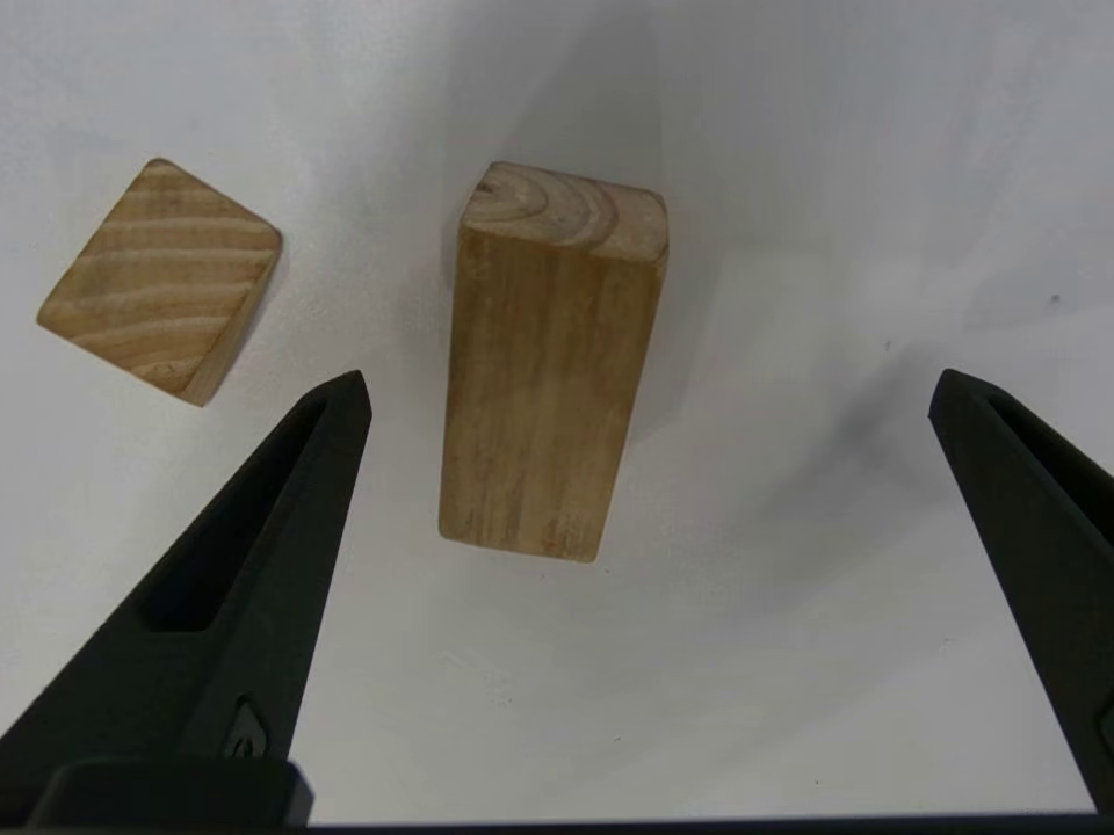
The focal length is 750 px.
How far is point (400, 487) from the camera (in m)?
0.171
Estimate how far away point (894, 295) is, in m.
0.135
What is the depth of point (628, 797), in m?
0.242
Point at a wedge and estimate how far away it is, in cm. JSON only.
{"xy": [160, 280], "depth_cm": 12.8}
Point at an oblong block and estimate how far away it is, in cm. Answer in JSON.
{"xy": [549, 370], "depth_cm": 11.3}
